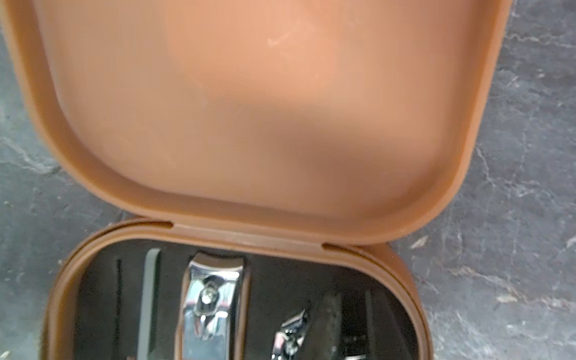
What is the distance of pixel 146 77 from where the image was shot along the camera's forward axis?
8.8 centimetres

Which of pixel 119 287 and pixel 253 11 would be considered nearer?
pixel 253 11

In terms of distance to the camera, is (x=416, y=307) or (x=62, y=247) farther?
(x=62, y=247)

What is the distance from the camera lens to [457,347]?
114 mm

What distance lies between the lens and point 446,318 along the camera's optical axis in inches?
4.46

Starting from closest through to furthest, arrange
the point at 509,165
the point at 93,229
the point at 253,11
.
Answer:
1. the point at 253,11
2. the point at 509,165
3. the point at 93,229

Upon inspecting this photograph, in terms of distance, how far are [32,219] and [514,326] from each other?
0.539 feet

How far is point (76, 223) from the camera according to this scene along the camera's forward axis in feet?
0.440

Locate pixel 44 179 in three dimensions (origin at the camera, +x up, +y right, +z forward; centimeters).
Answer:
(0.2, -7.8, 13.4)

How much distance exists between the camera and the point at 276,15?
77 millimetres

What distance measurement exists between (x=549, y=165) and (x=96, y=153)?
0.132 meters

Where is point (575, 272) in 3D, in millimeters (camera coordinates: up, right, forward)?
(-29, 94, 101)

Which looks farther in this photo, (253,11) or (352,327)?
(352,327)

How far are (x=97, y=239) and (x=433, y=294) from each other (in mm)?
102

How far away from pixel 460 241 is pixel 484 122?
37mm

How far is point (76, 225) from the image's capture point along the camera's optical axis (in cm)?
13.4

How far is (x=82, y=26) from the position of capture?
8.5cm

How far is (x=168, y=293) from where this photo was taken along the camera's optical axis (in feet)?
0.368

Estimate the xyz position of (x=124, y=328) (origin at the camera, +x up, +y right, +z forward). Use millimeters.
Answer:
(-38, -45, 117)

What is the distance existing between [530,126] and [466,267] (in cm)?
4.8

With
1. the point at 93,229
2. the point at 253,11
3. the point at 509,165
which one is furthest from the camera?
the point at 93,229

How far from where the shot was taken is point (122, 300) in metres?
0.114

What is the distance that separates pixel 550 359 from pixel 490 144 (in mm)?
70
